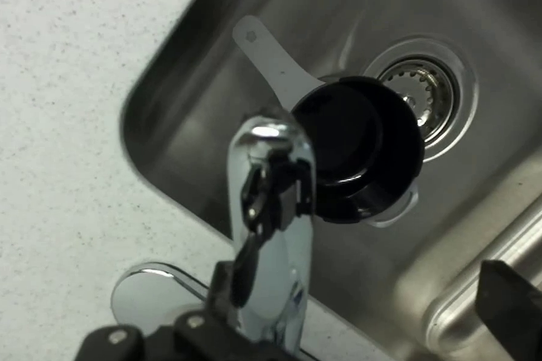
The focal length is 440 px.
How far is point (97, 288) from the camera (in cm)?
30.0
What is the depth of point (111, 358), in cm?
10.0
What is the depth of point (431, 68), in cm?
41.0
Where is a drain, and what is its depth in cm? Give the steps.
Pixel: (420, 68)
Endpoints: (398, 43), (462, 134)
Size in pixels = sqrt((462 - 398)**2 + (134 - 43)**2) = 111 px
Actual size ~ 10.8 cm
Distance = focal length * actual size / size in pixels = 440 * 10.8 / 111 = 42.8 cm
